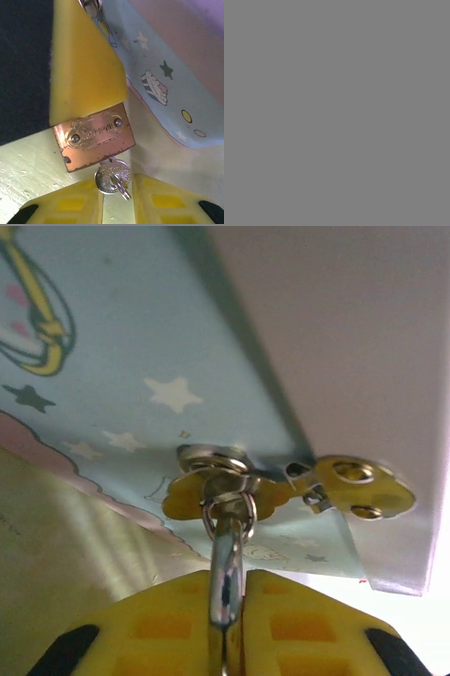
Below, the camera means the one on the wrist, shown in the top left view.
what's the in-plane offset to the key near x=113, y=177 from the tool tip's line
Answer in metres.
Answer:
left: 0.002 meters, up: 0.011 meters
what is distance of the key near x=113, y=177 to the camera
Answer in metres.
Answer:
0.082 meters
In which direction and by how much should the end effector translate sideways to align with the padlock near x=95, y=137? Answer in metres.
Answer:
left: 0.009 meters
